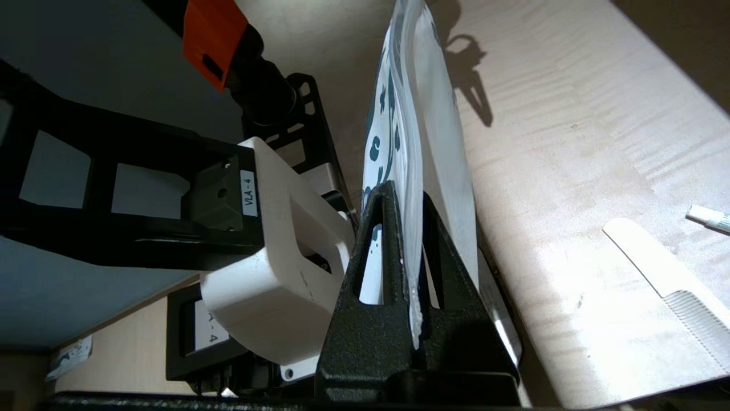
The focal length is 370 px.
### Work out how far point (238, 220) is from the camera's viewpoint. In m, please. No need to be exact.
0.26 m

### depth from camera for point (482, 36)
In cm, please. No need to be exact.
42 cm

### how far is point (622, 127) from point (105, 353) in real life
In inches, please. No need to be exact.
75 in

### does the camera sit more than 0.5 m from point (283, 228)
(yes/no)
no

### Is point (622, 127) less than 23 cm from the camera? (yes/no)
no

